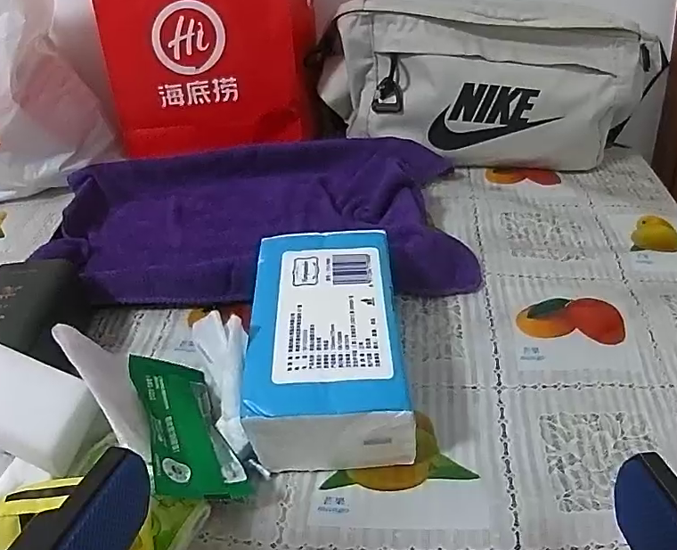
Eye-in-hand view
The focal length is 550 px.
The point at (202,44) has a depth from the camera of 54.1 centimeters.
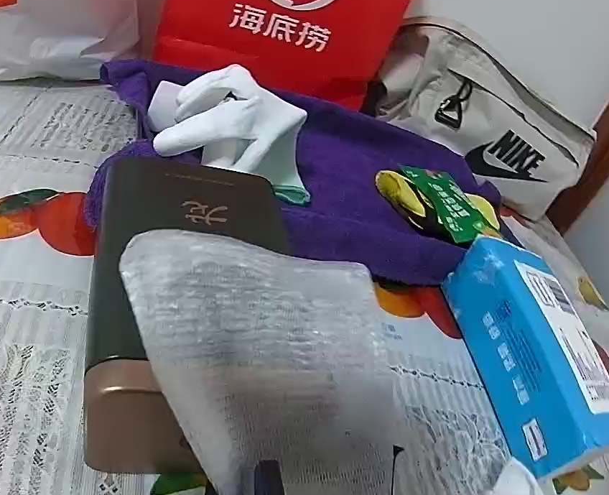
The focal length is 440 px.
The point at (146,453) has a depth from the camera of 12.9 centimeters.
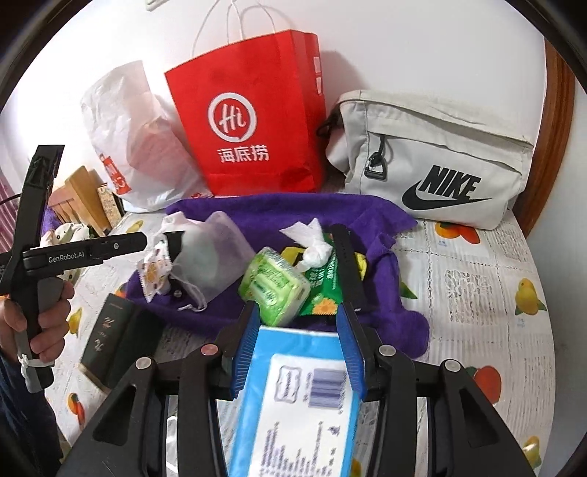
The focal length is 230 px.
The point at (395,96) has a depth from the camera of 22.9 centimeters.
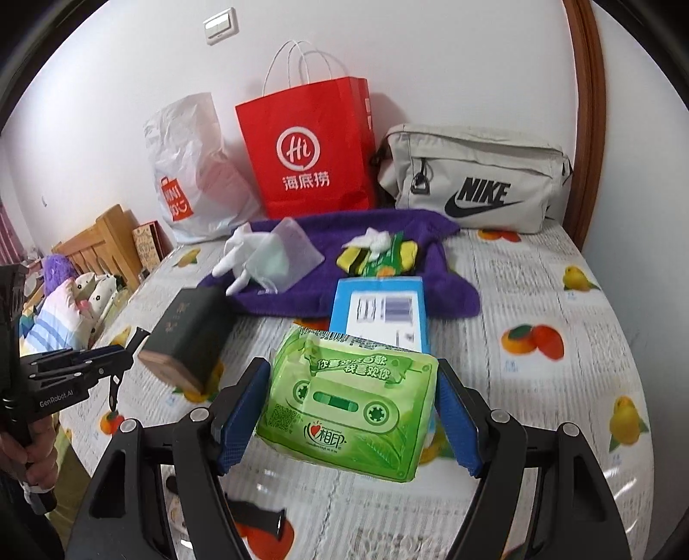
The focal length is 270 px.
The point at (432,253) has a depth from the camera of 33.6 centimeters.
